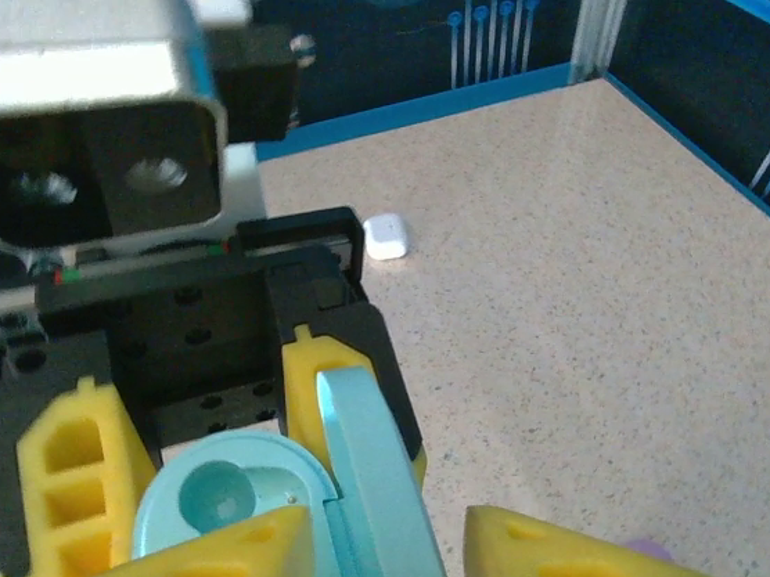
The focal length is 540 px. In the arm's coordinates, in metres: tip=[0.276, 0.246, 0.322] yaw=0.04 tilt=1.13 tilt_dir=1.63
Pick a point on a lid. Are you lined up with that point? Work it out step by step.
Lid: at (378, 508)
Where the gripper would land if it went straight down: (388, 533)
Offset right in the picture ≈ 0.000 m
Offset up in the picture ≈ -0.003 m
Picture right, in the arm's axes = (cos(yaw), sin(yaw)) = (cos(0.04), sin(0.04)) = (0.999, 0.040)
Picture up, in the arm's axes = (-sin(yaw), cos(yaw)) = (-0.040, 0.999)
Move = offset right × picture right + offset up × picture up = 0.000 × (0.999, 0.040) + (-0.003) × (-0.040, 0.999) = (0.000, -0.003) m
Goal = tip + move = (0.276, 0.246) + (0.000, -0.003) = (0.276, 0.243) m
Distance to move = √(0.000² + (-0.003)²) = 0.003 m
Lined up (within 0.02 m)? 0.003 < 0.02, so yes
